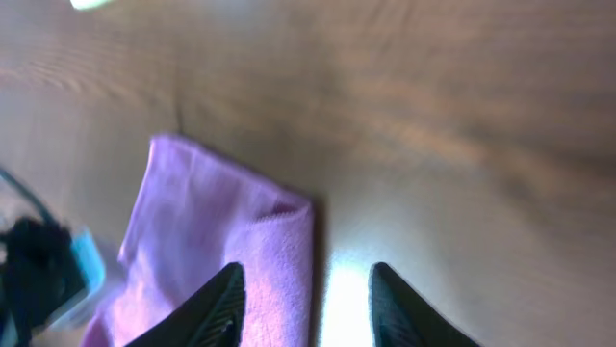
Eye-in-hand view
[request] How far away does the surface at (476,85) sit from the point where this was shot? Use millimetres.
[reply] 171 millimetres
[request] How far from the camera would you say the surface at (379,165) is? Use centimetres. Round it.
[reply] 19 centimetres
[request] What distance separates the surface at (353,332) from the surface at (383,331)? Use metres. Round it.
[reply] 0.13 metres
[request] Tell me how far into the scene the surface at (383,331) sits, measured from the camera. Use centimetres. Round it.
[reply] 8 centimetres
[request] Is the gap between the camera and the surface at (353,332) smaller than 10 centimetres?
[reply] No
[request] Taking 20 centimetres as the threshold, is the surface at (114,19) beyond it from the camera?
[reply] Yes
